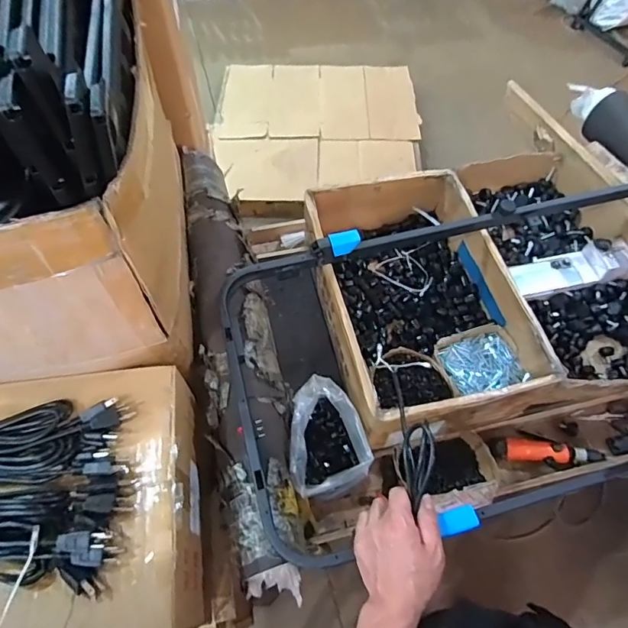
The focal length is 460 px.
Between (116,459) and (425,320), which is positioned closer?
(116,459)

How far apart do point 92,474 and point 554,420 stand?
2.830 ft

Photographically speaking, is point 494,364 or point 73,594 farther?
point 494,364

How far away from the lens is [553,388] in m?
0.809

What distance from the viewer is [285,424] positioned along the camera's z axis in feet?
2.513

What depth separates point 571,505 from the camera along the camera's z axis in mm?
1397

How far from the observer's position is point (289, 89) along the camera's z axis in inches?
91.82

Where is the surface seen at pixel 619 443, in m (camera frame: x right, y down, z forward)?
(0.600, 0.255, 0.903)

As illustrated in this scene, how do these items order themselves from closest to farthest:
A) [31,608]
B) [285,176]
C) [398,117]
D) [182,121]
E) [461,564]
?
[31,608]
[182,121]
[461,564]
[285,176]
[398,117]

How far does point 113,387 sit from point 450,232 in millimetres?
728

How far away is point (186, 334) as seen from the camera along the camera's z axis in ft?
2.510

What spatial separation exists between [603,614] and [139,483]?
4.711 feet

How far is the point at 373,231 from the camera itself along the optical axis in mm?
1101

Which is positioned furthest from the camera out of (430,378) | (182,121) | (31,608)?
(182,121)

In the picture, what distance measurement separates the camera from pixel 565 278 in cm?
102.2

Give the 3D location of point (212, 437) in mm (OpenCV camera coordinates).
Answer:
(-159, 194, 720)

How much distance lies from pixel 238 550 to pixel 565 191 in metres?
1.080

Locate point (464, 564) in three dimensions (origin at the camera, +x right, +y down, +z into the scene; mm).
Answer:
(450, 748, 1368)

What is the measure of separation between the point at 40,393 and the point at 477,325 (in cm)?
80.2

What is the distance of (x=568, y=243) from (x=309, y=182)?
3.794ft

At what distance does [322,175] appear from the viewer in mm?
2005

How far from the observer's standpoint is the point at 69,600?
534 mm

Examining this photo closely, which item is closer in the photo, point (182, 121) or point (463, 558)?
point (182, 121)
